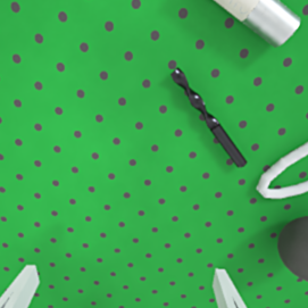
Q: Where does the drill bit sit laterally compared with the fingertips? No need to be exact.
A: right 4 cm
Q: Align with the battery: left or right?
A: right
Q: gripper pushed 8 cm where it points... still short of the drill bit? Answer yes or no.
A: no
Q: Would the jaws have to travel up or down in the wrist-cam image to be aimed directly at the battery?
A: up
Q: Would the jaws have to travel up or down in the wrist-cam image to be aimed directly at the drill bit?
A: up
